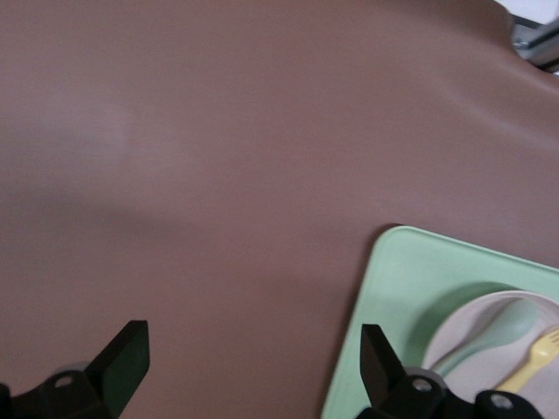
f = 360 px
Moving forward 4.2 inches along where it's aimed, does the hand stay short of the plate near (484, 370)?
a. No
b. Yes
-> b
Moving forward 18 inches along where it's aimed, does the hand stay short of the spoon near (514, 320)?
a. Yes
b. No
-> b
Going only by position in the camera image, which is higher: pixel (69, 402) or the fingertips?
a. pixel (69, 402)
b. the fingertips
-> b
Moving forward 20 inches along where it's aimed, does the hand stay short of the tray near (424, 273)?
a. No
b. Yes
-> a
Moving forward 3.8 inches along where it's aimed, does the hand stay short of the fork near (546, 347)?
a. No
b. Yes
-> b
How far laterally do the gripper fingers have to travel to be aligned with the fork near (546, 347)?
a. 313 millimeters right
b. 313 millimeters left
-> a
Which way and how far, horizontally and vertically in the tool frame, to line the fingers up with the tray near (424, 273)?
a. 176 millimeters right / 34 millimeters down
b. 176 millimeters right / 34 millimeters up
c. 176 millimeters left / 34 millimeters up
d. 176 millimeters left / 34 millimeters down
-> a
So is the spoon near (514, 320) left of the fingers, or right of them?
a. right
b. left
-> a
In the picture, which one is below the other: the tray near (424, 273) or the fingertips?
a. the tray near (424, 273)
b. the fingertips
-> b
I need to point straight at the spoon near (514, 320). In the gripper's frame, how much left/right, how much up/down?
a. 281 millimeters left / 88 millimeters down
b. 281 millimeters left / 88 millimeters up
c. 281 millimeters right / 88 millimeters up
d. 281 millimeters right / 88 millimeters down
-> d
